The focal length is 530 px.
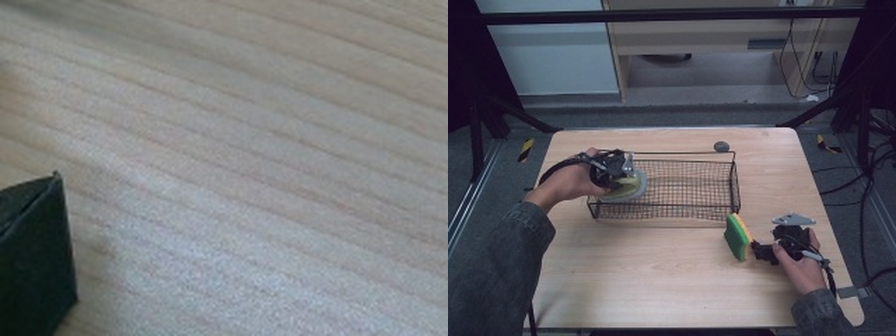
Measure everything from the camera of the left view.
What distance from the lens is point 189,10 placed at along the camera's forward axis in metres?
0.128

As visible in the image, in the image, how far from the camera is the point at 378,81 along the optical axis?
0.375ft

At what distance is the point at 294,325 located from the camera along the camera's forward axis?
0.094 metres

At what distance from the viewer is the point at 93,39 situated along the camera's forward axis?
12.7 centimetres

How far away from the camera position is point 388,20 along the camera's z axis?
0.121 m

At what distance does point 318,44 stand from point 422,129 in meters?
0.031

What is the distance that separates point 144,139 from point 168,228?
0.021m

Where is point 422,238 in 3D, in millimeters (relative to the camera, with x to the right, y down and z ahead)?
(39, 14, 98)

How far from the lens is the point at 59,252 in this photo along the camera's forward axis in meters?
0.083

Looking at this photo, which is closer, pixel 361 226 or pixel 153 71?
pixel 361 226

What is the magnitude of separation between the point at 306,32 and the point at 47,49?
2.38 inches

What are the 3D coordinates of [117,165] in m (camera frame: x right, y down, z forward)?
(-0.022, -0.001, 0.112)

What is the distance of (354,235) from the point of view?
10.0cm

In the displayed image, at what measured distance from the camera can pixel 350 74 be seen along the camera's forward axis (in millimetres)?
116

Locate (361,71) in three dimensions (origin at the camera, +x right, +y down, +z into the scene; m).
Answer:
(0.031, -0.022, 0.116)

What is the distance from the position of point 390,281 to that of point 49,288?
5.9cm

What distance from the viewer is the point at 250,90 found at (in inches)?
4.59

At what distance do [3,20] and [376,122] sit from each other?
9.2 centimetres

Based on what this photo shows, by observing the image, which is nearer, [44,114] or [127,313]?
[127,313]
